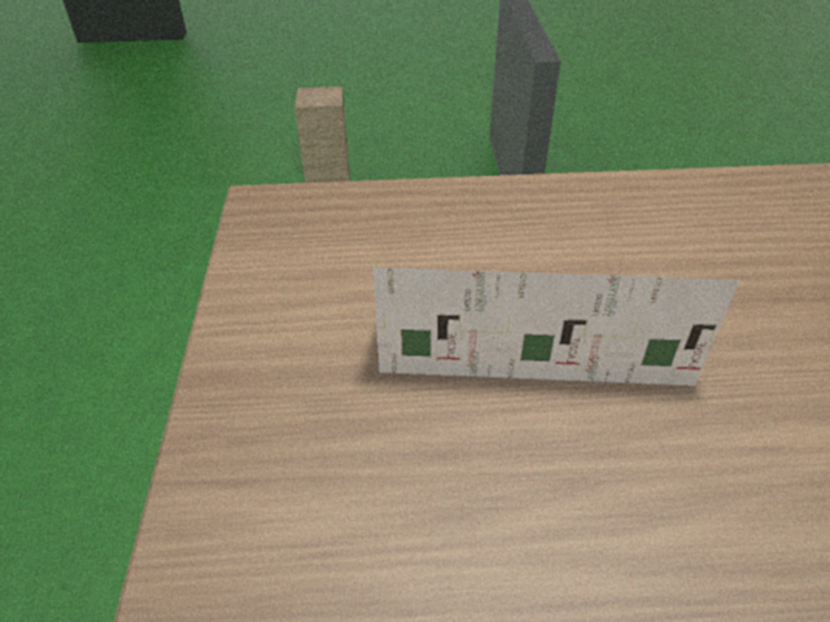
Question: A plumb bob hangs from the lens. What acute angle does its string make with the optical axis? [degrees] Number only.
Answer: 47

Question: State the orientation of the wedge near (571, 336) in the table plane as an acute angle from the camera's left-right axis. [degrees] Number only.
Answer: 4

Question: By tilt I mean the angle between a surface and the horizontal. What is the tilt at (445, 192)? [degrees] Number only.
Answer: 0

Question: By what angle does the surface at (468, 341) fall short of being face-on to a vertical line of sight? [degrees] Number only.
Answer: 90

